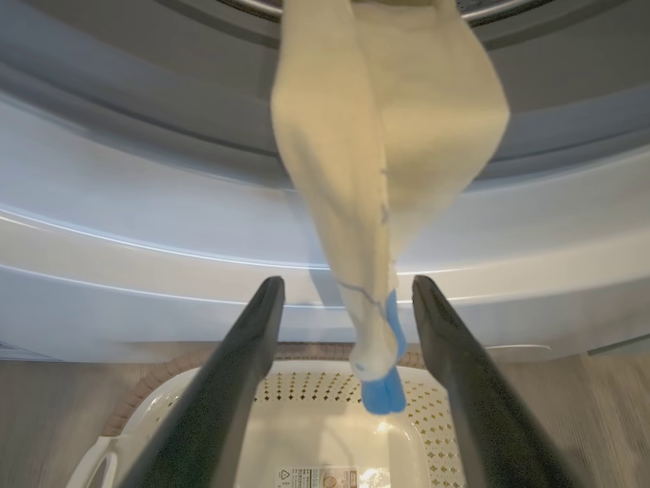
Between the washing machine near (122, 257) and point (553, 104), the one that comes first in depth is point (553, 104).
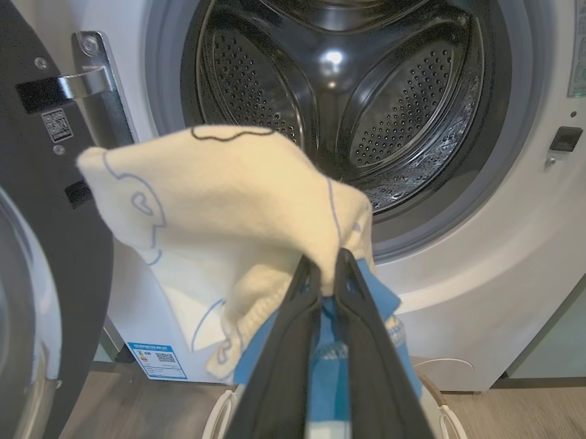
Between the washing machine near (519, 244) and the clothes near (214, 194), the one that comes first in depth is the clothes.
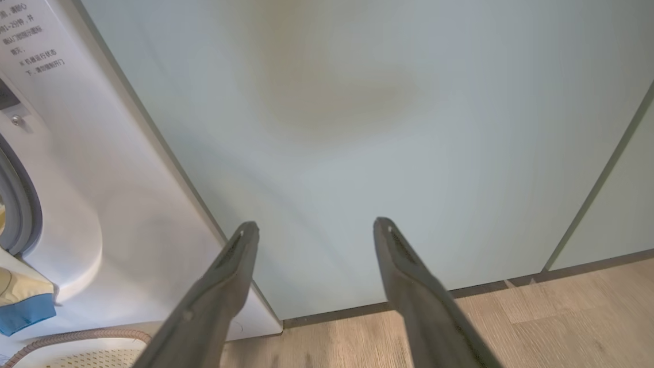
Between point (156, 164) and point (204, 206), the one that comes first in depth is point (156, 164).
